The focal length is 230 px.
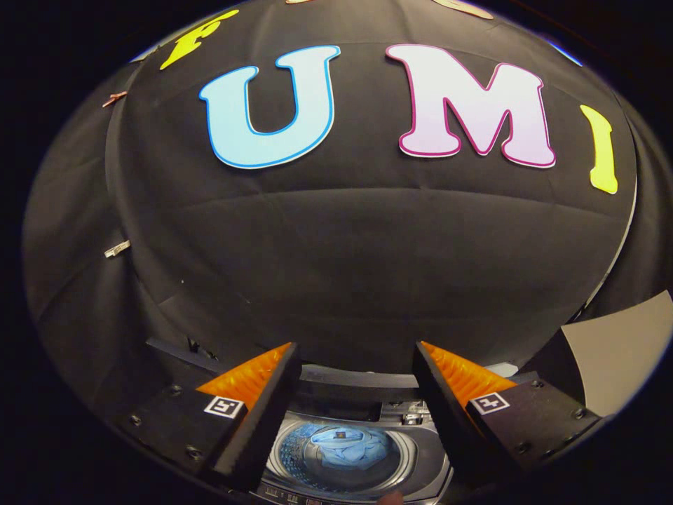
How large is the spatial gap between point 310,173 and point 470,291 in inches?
16.43

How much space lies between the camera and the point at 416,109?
11.44 inches

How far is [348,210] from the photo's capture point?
39.3 centimetres

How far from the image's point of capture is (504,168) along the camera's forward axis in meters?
0.304

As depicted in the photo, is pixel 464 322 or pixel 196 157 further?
pixel 464 322

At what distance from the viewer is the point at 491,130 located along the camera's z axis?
0.276 m

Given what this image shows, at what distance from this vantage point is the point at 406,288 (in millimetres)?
448

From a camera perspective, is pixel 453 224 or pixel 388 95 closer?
pixel 388 95

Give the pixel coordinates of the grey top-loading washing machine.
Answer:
(425, 449)

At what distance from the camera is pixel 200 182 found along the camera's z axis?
40.4cm

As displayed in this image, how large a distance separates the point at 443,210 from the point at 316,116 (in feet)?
0.944

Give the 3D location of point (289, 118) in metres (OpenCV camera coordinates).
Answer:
(-0.088, -0.266, 0.328)

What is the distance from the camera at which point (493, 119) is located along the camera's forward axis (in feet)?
0.862

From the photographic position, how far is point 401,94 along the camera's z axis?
280 mm

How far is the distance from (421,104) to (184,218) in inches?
21.86

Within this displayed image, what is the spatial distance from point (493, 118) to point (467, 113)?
51 millimetres

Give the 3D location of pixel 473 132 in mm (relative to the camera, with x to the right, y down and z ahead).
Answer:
(224, -241, 288)

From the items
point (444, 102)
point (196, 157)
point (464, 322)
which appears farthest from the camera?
point (464, 322)
